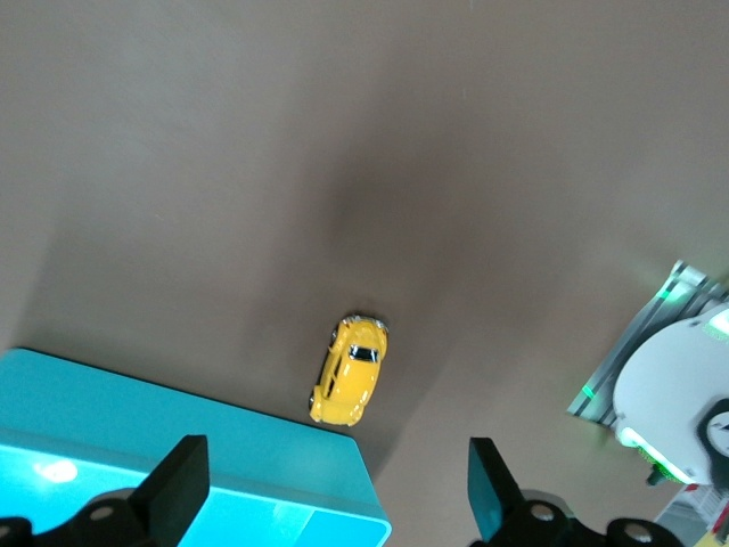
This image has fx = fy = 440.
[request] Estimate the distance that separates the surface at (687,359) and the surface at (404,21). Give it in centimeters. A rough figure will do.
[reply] Approximately 40 cm.
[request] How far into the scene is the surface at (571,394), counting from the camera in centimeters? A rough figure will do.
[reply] Approximately 48 cm.
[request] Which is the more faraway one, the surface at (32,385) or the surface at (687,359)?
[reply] The surface at (687,359).
